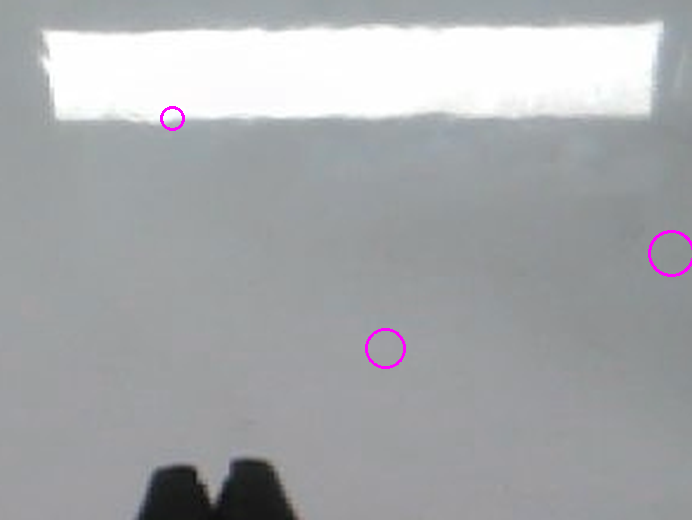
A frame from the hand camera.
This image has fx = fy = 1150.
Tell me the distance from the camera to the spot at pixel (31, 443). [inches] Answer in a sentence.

I'd say 10.8 inches.

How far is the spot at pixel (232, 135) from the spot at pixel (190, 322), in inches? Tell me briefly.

About 2.1 inches, straight-line.

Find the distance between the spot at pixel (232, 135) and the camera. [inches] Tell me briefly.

Close to 12.0 inches.

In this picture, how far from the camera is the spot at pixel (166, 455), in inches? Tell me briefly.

Roughly 10.9 inches from the viewpoint.

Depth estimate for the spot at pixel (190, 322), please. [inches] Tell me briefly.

Depth: 11.3 inches.

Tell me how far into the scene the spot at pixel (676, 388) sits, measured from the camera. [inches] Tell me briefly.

Approximately 11.4 inches.

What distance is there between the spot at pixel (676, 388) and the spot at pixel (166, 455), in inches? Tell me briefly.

Roughly 4.9 inches in a straight line.

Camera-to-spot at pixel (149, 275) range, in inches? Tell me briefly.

Looks like 11.4 inches.

